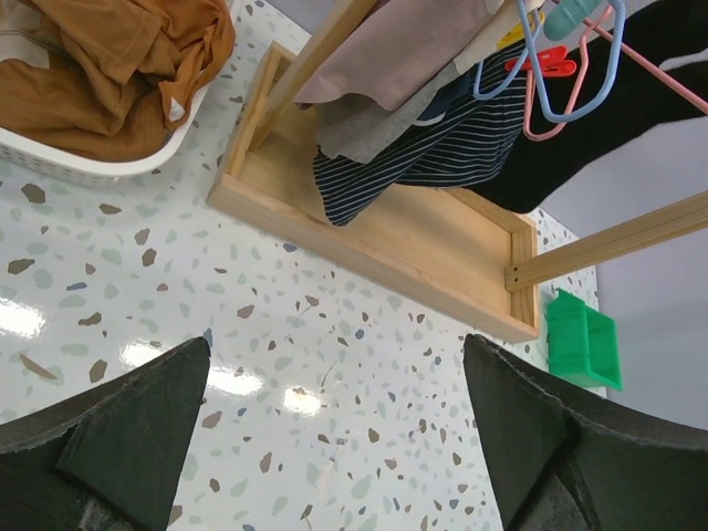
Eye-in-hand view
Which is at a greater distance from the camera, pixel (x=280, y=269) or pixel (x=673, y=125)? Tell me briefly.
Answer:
Pixel (x=673, y=125) lies farther out.
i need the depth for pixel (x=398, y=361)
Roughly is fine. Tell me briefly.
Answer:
Close to 600 mm.
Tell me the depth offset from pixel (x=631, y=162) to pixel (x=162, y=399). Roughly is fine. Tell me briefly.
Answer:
Approximately -703 mm.
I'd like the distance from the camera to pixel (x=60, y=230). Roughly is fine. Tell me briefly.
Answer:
402 mm.
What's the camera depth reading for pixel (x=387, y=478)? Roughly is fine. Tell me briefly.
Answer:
537 mm, roughly.
